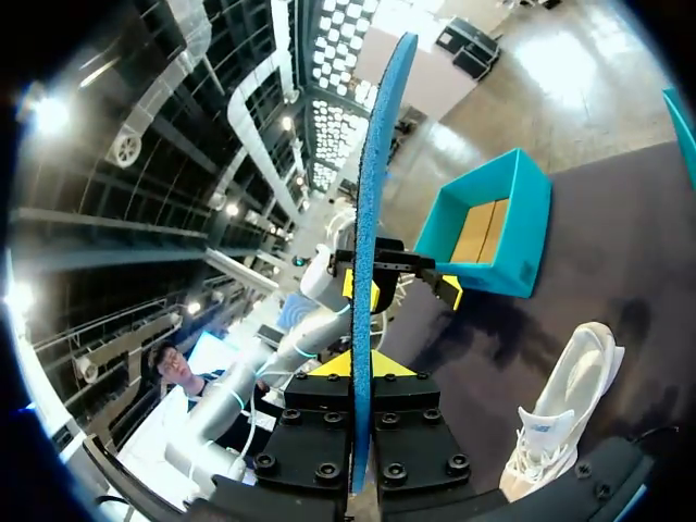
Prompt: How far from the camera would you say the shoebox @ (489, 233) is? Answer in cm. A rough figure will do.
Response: 58 centimeters

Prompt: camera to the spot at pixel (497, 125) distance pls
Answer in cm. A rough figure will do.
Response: 226 centimeters

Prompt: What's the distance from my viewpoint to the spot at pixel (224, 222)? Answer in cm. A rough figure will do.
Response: 636 centimeters

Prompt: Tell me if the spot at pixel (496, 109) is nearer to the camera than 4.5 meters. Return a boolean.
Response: true

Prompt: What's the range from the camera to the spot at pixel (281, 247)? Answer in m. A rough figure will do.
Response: 8.15 meters

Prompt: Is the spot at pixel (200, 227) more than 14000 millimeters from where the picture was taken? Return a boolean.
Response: false

